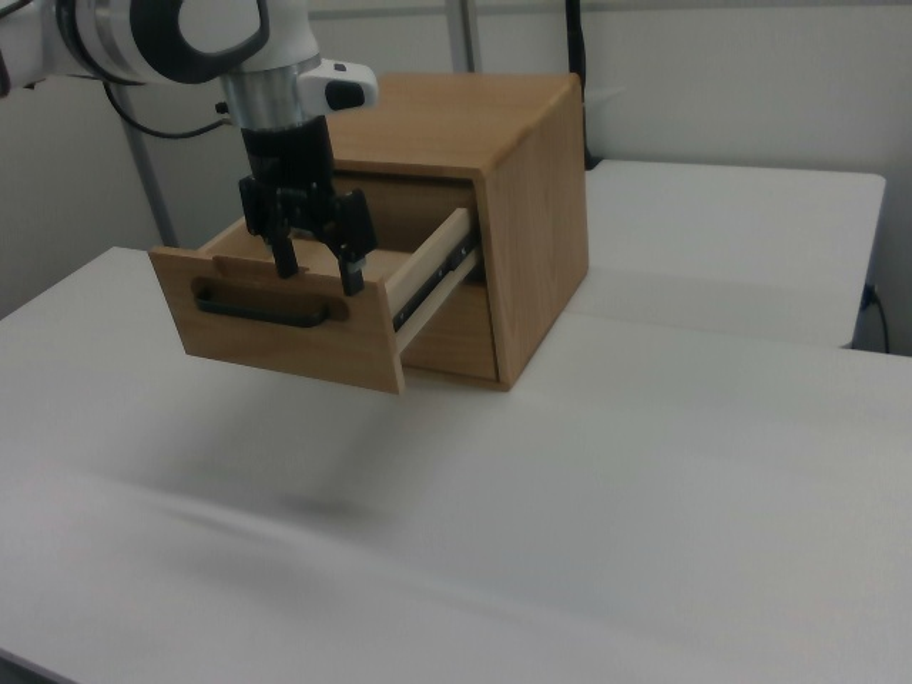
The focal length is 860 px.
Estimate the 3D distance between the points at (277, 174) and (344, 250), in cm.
9.0
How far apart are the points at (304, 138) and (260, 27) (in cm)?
10.8
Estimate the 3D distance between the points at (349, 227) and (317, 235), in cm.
4.2
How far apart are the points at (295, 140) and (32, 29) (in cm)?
21.3
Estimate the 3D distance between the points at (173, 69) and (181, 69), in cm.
0.6
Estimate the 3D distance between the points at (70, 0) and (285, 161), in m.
0.201
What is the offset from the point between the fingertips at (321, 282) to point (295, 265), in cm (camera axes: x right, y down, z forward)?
-3.0, -1.9, 2.6
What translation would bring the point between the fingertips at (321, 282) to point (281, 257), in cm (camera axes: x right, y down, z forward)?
-4.1, -2.6, 0.8
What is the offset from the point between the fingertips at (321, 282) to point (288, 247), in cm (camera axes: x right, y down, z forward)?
-3.5, -3.7, 1.3
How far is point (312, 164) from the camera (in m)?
0.760
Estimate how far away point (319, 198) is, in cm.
77.5
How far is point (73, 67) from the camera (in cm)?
68.6
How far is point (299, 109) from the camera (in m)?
0.728
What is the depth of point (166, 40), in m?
0.615
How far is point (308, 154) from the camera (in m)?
0.754
